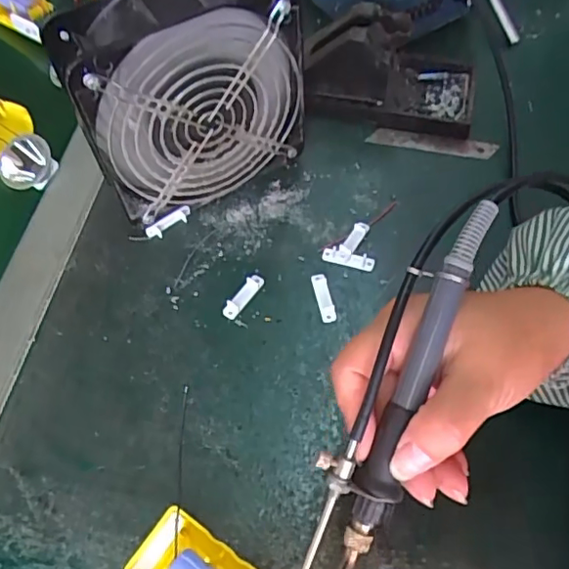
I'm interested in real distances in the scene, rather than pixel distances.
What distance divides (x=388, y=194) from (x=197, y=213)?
147 mm

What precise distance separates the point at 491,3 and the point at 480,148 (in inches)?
6.78

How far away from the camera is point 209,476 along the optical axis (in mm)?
333

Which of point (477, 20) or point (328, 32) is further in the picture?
point (477, 20)

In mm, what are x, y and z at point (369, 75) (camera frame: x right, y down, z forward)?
(68, -168, 457)

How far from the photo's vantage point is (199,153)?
0.395 meters

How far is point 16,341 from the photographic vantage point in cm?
38.2

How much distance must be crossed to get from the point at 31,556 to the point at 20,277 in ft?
0.625

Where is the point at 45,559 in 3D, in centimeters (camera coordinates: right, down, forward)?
(-13.2, 15.2, 31.4)

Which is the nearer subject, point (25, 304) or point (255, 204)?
point (25, 304)

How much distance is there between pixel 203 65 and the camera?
342mm

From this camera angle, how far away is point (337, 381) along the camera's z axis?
0.251m

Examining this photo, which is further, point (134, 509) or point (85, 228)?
point (85, 228)

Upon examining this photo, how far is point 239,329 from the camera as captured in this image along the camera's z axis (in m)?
0.383

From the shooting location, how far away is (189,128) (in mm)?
372

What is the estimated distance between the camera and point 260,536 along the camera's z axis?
316 millimetres

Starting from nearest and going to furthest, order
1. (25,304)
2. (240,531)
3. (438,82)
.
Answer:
1. (240,531)
2. (25,304)
3. (438,82)

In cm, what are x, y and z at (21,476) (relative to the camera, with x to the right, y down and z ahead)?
(-15.6, 11.4, 33.8)

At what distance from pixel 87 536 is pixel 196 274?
0.180 m

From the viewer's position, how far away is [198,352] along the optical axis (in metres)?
0.375

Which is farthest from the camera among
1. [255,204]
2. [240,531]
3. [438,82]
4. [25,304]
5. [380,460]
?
[438,82]

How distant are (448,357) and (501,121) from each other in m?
0.284

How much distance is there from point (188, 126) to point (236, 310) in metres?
0.125
